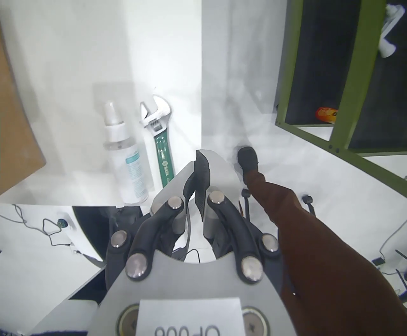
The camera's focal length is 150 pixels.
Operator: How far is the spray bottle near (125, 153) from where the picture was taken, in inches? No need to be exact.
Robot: 7 in.
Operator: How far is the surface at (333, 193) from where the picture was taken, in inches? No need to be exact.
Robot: 39 in.
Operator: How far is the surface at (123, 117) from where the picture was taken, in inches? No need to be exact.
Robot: 8 in.
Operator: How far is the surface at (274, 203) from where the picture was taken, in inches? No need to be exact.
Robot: 25 in.
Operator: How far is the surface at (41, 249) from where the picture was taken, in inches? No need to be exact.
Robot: 52 in.
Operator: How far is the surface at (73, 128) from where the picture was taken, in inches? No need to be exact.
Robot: 8 in.
